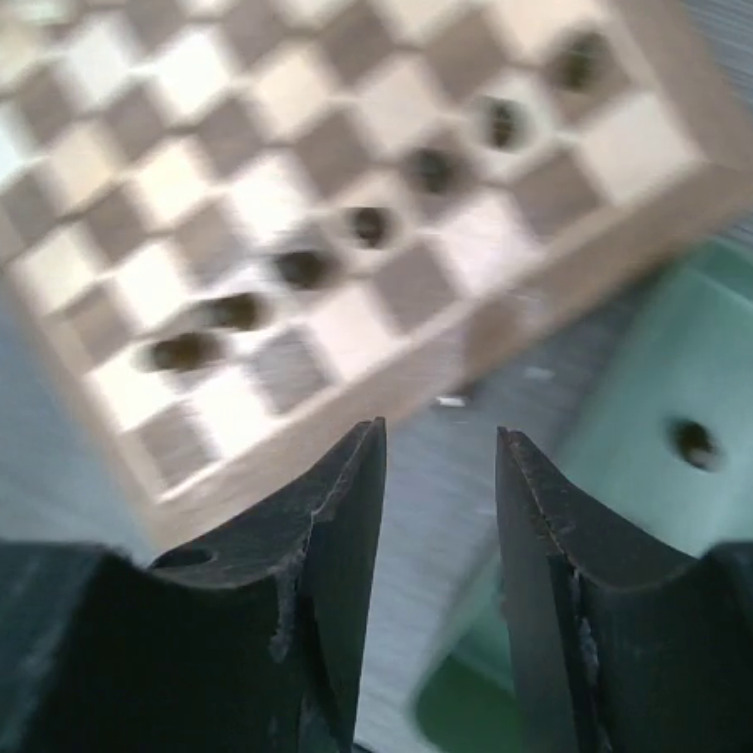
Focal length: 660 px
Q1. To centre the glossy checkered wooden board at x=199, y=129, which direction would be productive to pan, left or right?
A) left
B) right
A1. A

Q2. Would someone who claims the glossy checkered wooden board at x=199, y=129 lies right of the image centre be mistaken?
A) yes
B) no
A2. A

